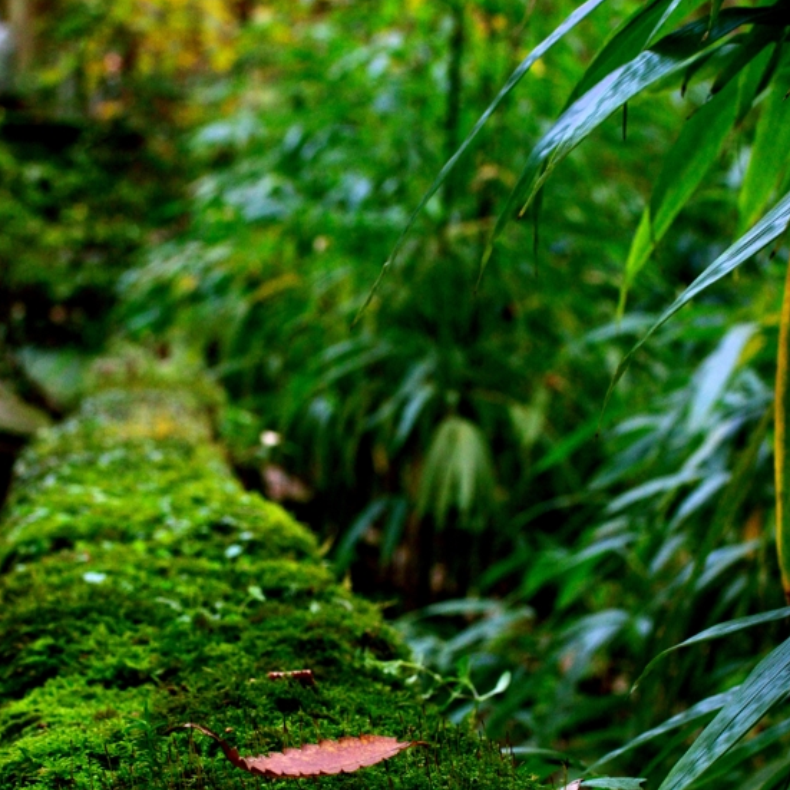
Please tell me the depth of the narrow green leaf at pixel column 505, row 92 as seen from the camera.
About 66.3 cm.
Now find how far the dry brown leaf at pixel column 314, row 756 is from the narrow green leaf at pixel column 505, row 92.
About 26.4 cm.
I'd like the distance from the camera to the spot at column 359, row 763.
About 66.5 cm.
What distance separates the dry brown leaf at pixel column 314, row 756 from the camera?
About 67.5 cm.
